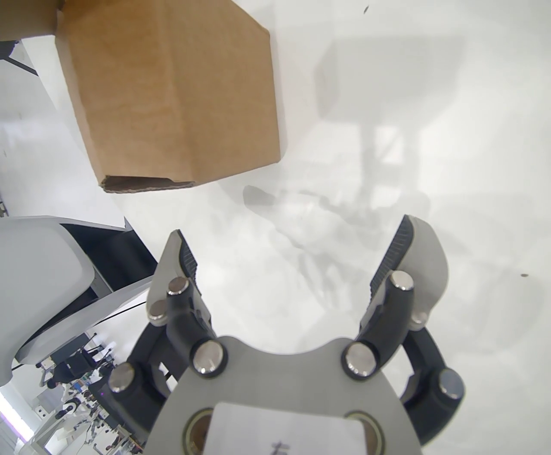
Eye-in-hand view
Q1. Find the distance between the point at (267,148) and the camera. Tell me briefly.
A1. I'd estimate 130 mm.

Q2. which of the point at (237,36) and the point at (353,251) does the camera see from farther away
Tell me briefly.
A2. The point at (353,251) is the more distant one.

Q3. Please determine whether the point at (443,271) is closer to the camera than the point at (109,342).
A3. yep

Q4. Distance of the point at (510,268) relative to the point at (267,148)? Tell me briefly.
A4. Roughly 158 mm.

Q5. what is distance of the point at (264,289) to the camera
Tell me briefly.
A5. Roughly 207 mm from the viewpoint.

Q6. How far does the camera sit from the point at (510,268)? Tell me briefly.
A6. Around 113 mm.

